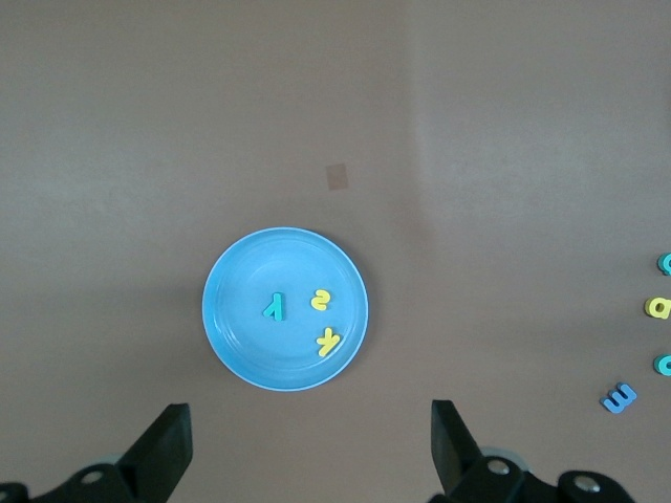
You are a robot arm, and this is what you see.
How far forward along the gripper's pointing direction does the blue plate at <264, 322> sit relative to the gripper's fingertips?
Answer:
In the pointing direction, the distance still to close between the jaws and the blue plate at <264, 322> is 0.335 metres.
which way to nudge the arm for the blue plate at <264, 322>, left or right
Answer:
In the photo, the blue plate at <264, 322> is found to the left of the gripper.
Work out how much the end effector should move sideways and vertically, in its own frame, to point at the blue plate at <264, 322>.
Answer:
The sideways and vertical offset from the gripper's axis to the blue plate at <264, 322> is 0.082 metres left and 0.049 metres down.
